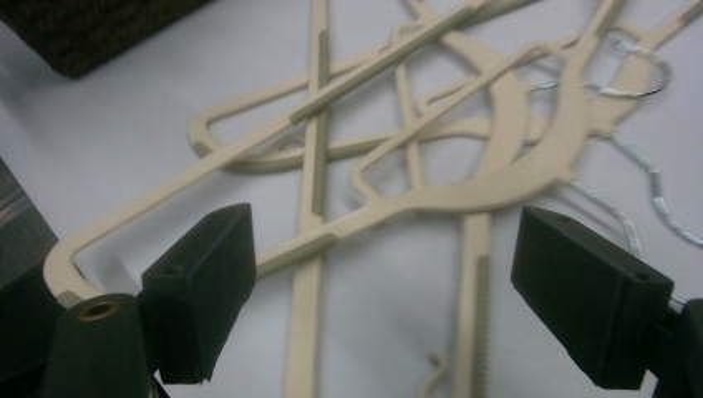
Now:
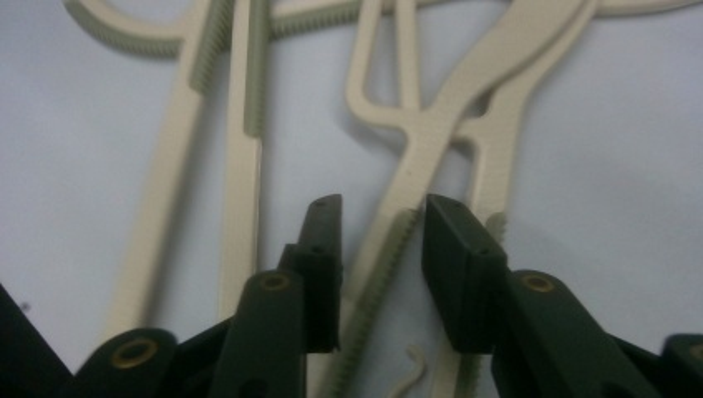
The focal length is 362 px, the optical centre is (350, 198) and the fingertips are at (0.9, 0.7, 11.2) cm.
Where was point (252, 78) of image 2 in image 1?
[317, 182]
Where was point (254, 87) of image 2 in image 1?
[318, 187]
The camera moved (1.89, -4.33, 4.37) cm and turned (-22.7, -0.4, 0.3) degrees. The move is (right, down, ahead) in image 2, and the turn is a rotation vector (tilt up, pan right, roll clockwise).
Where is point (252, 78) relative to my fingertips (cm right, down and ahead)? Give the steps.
Same point in image 1: (317, 182)
Lens distortion: small
Corrected for the turn = (317, 182) rotated by (22.7, 0.4, -0.3) degrees = (316, 28)
Shift in x = 316 - 252 = 64 px
Pixels from centre = 316 - 350 = -34 px
Depth = (focal length * move right - pixels from centre * move ahead) / shift = (362 * 1.89 - (-34) * 4.37) / 64 = (684.18 - (-148.58)) / 64 = 832.76 / 64 = 13.0 cm
Right of the camera = (x - centre x) * depth / focal length = (252 - 350) * 13.0 / 362 = -3.5 cm
Down from the camera = (y - centre y) * depth / focal length = (78 - 198) * 13.0 / 362 = -4.3 cm
From the fingertips = (right, down, depth) - fingertips = (-3.5, -4.3, 13.0) - (0.9, 0.7, 11.2) = (-4.4, -5.0, 1.8) cm
Is that point where the fingertips would close? no
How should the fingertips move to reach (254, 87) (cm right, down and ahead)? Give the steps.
Same point in image 1: (318, 187)
Lens distortion: small
Corrected for the turn = (318, 187) rotated by (22.7, 0.4, -0.3) degrees = (317, 34)
Shift in x = 317 - 254 = 63 px
Pixels from centre = 317 - 350 = -33 px
Depth = (focal length * move right - pixels from centre * move ahead) / shift = (362 * 1.89 - (-33) * 4.37) / 63 = (684.18 - (-144.21)) / 63 = 828.39 / 63 = 13.1 cm
Right of the camera = (x - centre x) * depth / focal length = (254 - 350) * 13.1 / 362 = -3.5 cm
Down from the camera = (y - centre y) * depth / focal length = (87 - 198) * 13.1 / 362 = -4.0 cm
From the fingertips = (right, down, depth) - fingertips = (-3.5, -4.0, 13.1) - (0.9, 0.7, 11.2) = (-4.4, -4.7, 1.9) cm
Is that point where the fingertips would close? no
